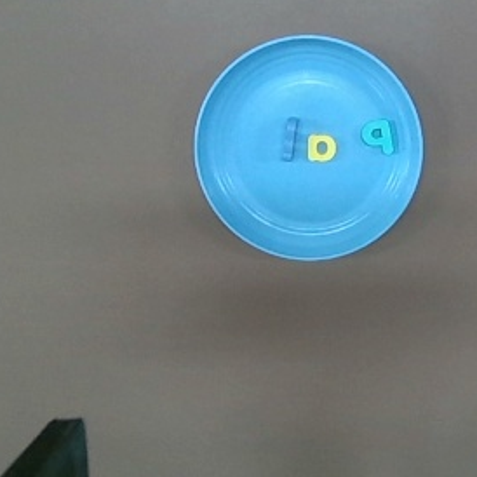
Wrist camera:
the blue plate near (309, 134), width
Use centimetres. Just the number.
19.7
